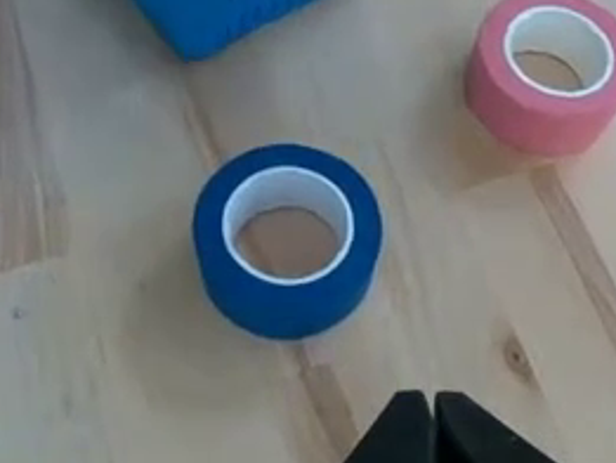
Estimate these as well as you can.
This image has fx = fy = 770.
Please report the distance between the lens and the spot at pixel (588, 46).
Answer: 296 millimetres
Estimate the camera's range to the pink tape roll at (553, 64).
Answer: 307 millimetres
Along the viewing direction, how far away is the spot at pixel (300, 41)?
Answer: 314 millimetres
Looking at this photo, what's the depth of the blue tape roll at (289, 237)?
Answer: 274 millimetres
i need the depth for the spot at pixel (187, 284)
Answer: 264 millimetres
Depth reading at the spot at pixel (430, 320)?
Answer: 262 millimetres
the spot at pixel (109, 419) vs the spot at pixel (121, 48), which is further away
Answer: The spot at pixel (121, 48)
